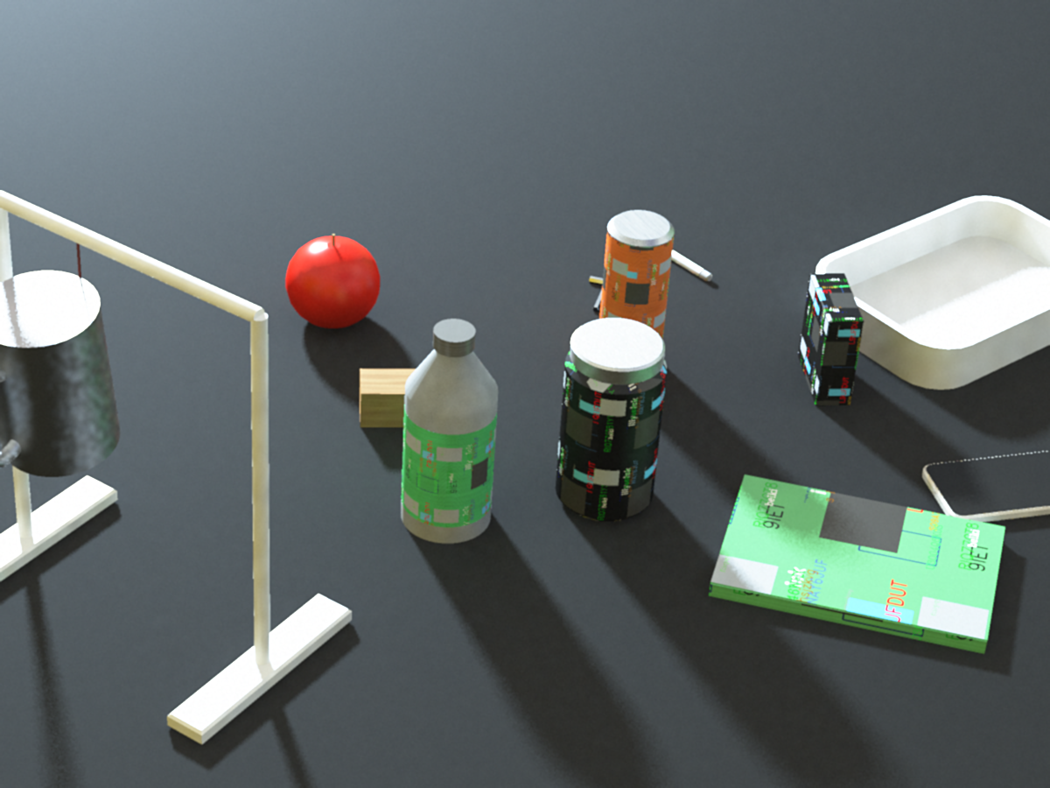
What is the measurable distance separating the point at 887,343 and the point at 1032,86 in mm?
566

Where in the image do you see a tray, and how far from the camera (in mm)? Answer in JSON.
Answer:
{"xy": [952, 291], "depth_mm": 2079}

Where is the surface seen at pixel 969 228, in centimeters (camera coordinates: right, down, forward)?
(40.1, -15.0, 215.0)

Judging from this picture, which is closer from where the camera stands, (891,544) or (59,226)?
(59,226)

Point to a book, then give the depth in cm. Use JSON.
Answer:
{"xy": [860, 563], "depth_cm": 174.6}

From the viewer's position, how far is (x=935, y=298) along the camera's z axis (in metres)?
2.068

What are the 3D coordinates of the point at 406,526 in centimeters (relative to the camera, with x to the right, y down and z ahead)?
(-8.8, 9.9, 176.9)

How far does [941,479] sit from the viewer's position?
6.047 feet

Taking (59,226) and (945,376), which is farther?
(945,376)

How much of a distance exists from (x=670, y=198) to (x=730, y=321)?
20.7cm

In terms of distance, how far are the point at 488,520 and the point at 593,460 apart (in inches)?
3.67

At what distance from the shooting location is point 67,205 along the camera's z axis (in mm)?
2119

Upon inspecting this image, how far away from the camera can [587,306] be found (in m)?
2.031

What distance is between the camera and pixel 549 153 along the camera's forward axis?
2245 mm

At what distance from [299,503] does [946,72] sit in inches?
38.20

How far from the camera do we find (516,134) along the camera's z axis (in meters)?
2.272

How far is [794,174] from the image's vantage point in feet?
7.345

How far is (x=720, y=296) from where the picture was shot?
205.7 centimetres
